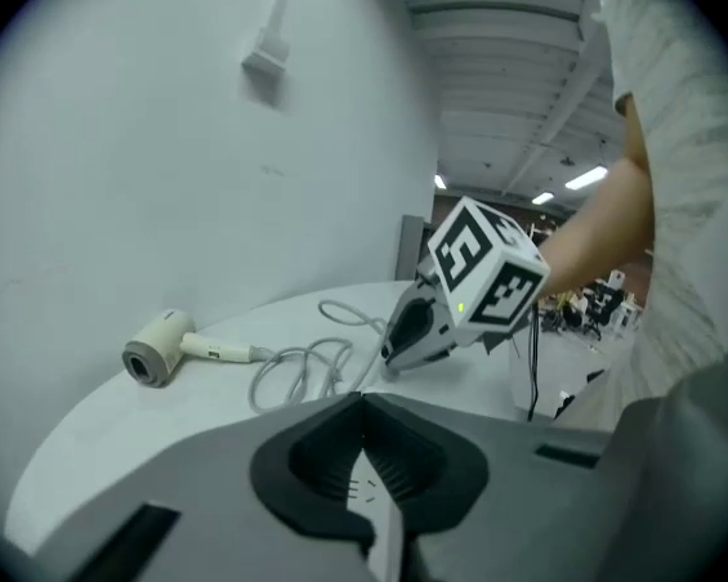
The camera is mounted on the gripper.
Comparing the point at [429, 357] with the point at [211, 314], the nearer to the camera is the point at [429, 357].
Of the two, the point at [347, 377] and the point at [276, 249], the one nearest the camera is the point at [347, 377].
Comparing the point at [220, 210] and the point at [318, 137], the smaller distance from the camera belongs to the point at [220, 210].
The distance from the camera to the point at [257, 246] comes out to 0.40 m.
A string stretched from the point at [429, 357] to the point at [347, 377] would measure 0.13 m.
